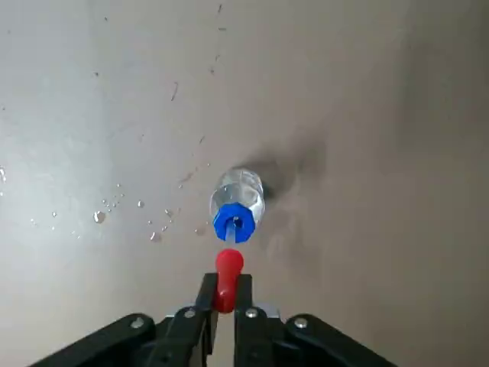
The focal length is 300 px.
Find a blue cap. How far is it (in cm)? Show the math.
Pixel: (234, 214)
Edges: (213, 222), (254, 222)
Size in the image = 254 − 213 = 41 px
Actual size ≈ 3.5 cm
Distance = focal length × actual size / size in the image = 300 × 3.5 / 41 = 25.6 cm
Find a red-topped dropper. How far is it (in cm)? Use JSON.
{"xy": [230, 261], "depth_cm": 15.9}
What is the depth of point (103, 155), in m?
0.341
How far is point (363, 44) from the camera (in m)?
0.306
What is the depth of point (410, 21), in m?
0.299
